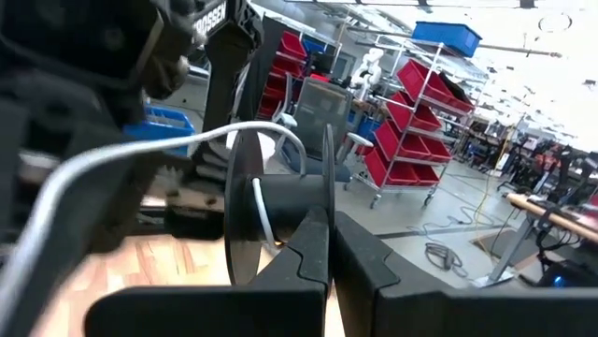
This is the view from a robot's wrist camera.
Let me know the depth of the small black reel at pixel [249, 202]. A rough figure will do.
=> around 12 cm
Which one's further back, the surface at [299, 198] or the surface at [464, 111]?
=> the surface at [464, 111]
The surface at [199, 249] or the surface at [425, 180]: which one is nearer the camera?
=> the surface at [199, 249]
